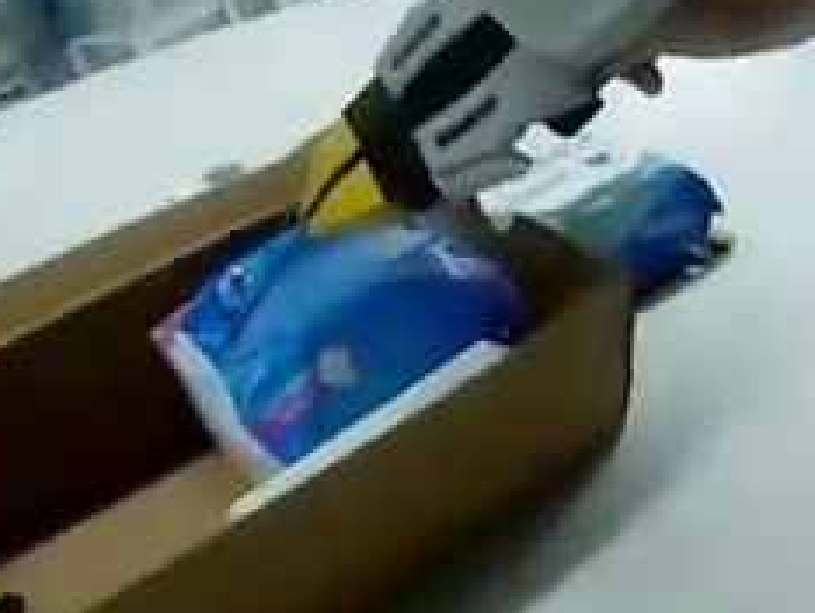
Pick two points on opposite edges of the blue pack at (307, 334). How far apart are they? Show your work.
Actual size ≈ 12.7 cm
Endpoints: (194, 399), (467, 245)
Apparent size = √((467 − 194)² + (399 − 245)²) = 313 px
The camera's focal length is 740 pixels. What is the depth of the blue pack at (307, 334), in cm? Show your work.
Depth = focal length × actual size / apparent size = 740 × 12.7 / 313 = 30.0 cm
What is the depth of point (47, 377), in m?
0.292
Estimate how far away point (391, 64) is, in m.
0.284
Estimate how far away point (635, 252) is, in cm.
38.9
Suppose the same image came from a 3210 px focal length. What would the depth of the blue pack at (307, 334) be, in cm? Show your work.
Depth = focal length × actual size / apparent size = 3210 × 12.7 / 313 = 130.2 cm
